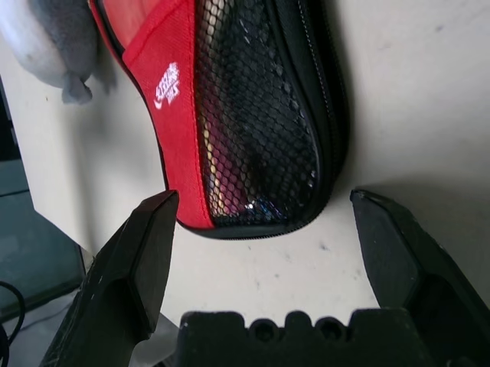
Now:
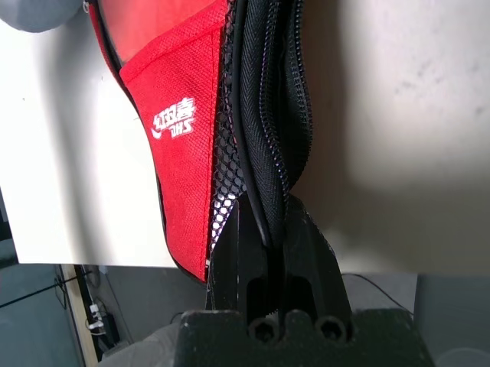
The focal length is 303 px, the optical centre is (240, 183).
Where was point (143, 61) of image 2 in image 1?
moved
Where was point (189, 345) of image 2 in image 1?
on the gripper
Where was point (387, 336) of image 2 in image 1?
on the gripper
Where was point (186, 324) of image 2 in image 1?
on the gripper
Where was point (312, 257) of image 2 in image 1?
on the gripper
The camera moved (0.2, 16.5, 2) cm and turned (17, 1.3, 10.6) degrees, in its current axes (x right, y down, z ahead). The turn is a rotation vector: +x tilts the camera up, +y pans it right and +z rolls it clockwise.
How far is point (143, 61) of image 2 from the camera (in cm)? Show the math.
Match in image 1: it moved, so can't triangulate
Depth ≈ 13.8 cm
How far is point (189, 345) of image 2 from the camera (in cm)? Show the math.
Match in image 1: it moves with the camera, so can't triangulate
Depth ≈ 5.4 cm
